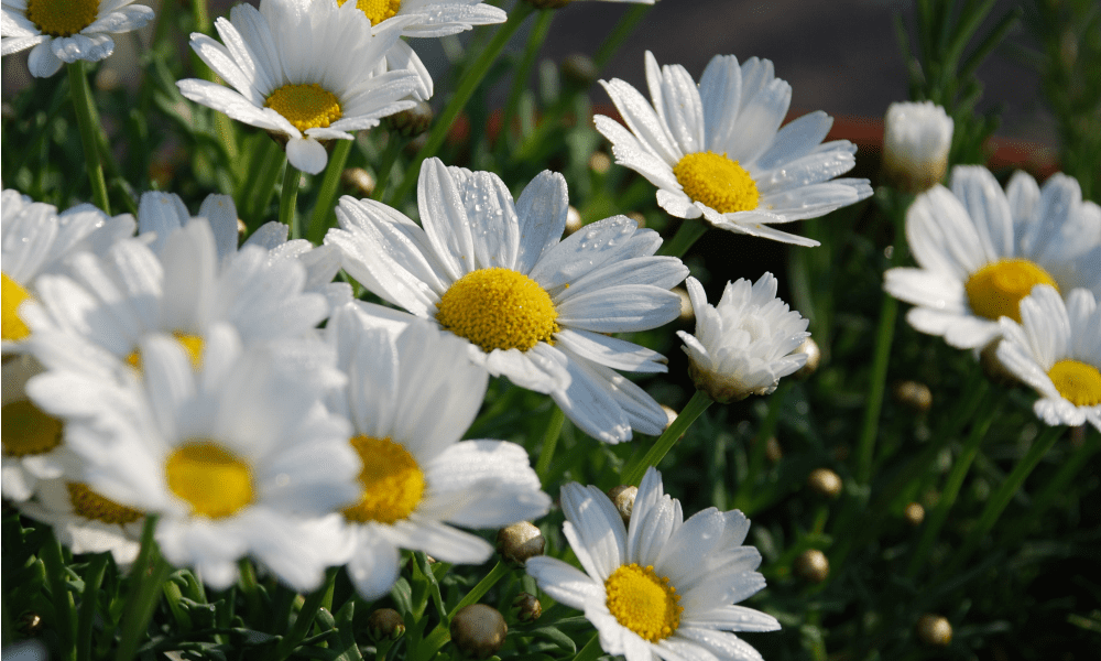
how much further is the unopened flower bud near column 916, row 145 than the daisy flower near column 523, row 288 from the cam 6.7 cm
what depth is the point at column 413, row 427 at 14.5 cm
Which is nearer to the camera, would you say: the point at column 1009, row 268 or the point at column 647, row 292? The point at column 647, row 292
Give the depth of the green stem near column 88, row 132 relative to the camera. 17.9 cm
In terms of depth, which comes first from the camera: the point at column 91, row 301 or the yellow disc floret near column 498, row 310? The point at column 91, row 301
